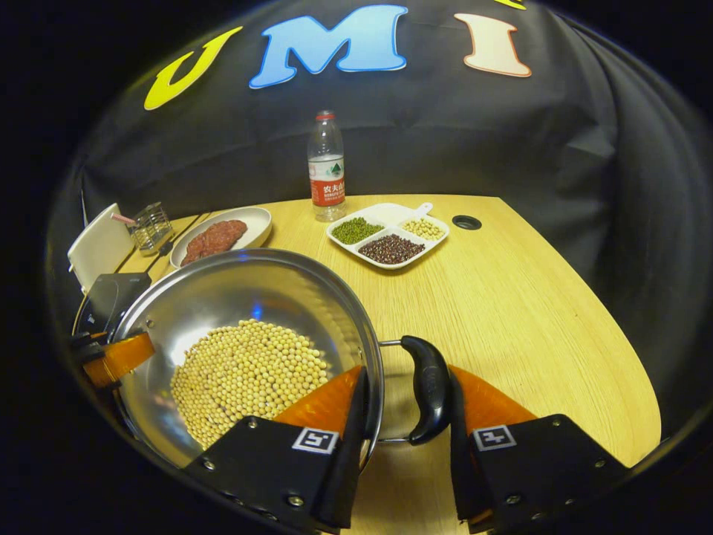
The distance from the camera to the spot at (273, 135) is 0.423 metres.
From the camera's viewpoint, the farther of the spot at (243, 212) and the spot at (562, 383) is the spot at (243, 212).
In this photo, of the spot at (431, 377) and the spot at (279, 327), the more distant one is the spot at (279, 327).
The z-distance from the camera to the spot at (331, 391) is 0.109 metres.
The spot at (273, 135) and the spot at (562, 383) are 0.655 metres apart.
